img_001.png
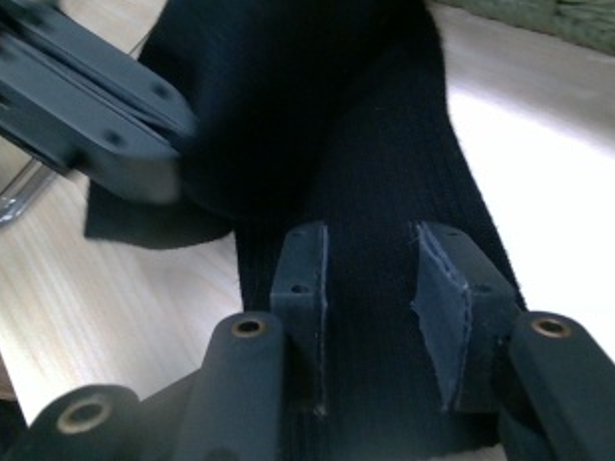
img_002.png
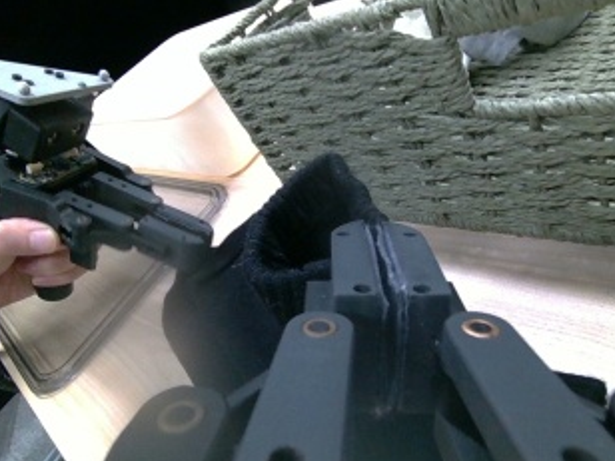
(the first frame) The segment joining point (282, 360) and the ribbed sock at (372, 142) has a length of 8 cm.
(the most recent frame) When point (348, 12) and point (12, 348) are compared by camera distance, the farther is point (12, 348).
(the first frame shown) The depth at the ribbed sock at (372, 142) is 13 cm.
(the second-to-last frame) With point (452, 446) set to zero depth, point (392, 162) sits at 4 cm.
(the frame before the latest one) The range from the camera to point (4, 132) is 10 cm.
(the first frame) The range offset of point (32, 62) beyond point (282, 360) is 3 cm.
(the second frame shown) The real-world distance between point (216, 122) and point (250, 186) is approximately 6 cm.
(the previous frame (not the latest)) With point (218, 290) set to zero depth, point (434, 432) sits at -6 cm.
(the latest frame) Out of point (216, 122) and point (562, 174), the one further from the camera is point (216, 122).
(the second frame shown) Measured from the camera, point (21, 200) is 25 cm away.
